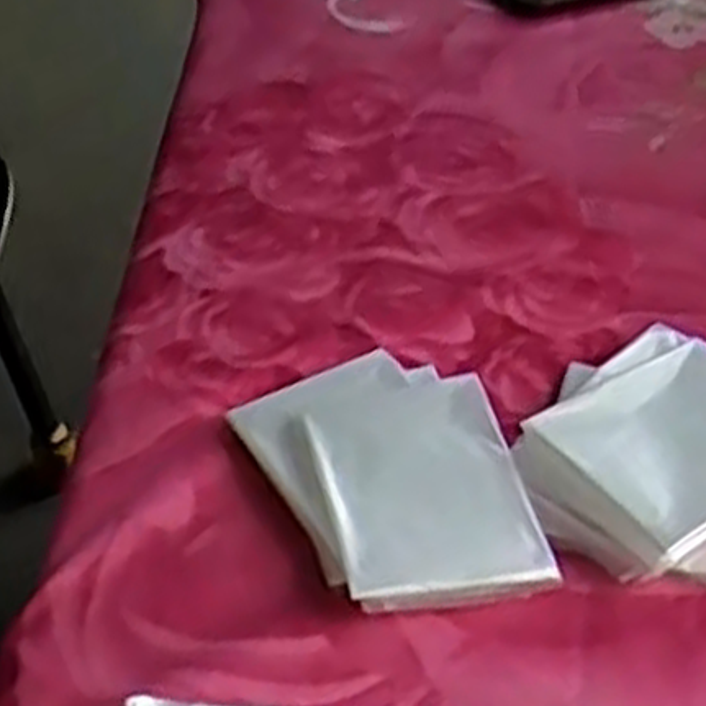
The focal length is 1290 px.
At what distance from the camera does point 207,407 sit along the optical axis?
18.24 inches

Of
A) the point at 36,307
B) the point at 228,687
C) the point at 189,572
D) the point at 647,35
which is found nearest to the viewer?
the point at 228,687

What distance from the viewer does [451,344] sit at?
0.487 meters

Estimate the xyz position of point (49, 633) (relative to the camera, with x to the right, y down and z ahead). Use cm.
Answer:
(-9.3, 8.6, 39.5)

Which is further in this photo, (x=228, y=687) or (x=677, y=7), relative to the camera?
(x=677, y=7)

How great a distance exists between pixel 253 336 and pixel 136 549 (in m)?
0.111

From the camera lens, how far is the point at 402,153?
23.08 inches

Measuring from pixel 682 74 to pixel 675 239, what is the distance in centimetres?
13.7

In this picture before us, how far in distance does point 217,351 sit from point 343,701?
16.3cm

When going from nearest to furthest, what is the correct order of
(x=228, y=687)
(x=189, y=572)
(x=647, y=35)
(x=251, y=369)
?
(x=228, y=687)
(x=189, y=572)
(x=251, y=369)
(x=647, y=35)

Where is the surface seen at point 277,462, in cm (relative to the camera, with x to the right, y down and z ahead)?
(-2.5, 3.6, 42.2)

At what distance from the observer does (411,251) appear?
0.527 meters

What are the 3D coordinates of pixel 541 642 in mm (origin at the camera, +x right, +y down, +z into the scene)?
(54, 84, 388)

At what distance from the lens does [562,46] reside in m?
0.651

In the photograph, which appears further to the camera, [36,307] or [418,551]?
[36,307]

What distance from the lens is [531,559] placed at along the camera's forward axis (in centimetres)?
39.4

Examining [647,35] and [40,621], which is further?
[647,35]

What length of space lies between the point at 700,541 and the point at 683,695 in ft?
0.153

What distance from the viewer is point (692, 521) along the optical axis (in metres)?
0.395

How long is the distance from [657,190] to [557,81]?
0.096 meters

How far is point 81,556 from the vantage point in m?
0.413

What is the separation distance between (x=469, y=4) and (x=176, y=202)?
0.735 ft

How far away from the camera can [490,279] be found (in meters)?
0.511
